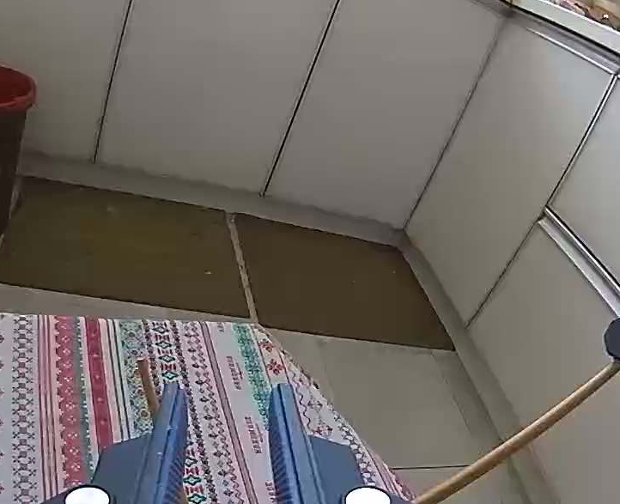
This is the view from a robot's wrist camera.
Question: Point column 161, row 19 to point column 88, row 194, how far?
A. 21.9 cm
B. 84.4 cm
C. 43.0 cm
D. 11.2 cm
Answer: C

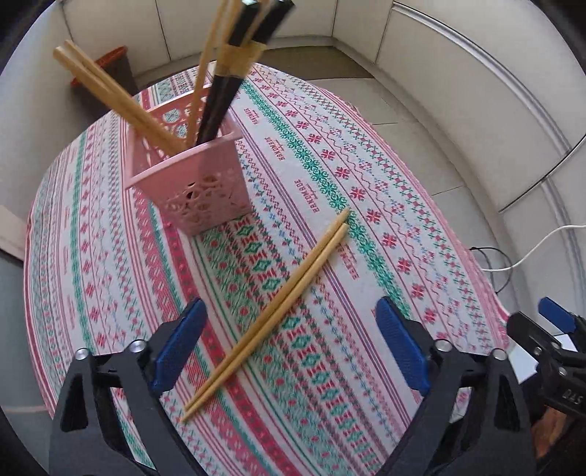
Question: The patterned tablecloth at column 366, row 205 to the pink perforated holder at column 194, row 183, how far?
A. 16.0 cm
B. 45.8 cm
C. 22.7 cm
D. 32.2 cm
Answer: A

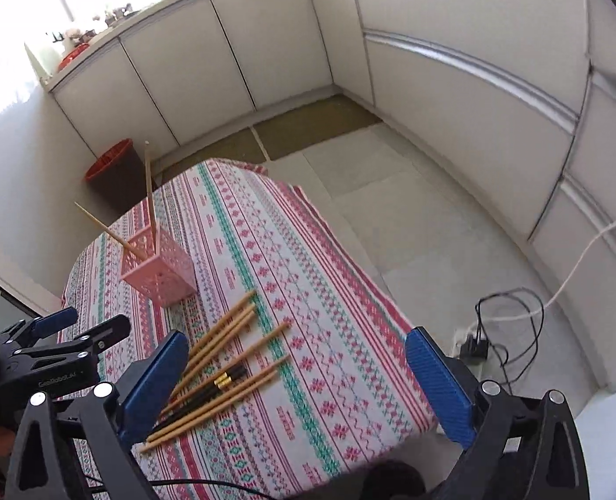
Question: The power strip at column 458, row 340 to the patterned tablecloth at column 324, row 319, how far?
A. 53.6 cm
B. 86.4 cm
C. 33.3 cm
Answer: C

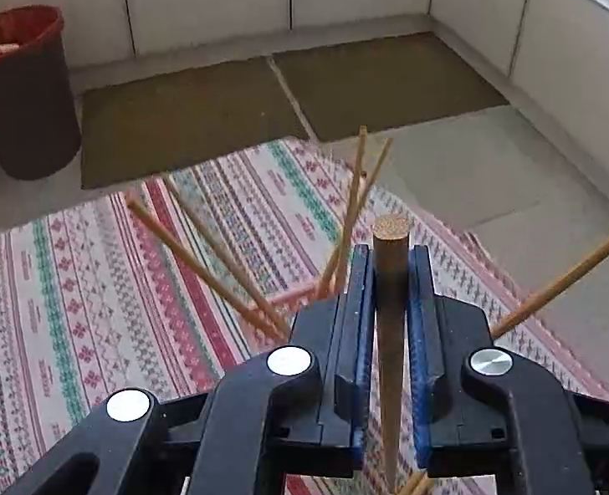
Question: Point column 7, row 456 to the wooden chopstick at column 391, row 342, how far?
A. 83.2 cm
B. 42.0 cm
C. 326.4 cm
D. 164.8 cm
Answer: B

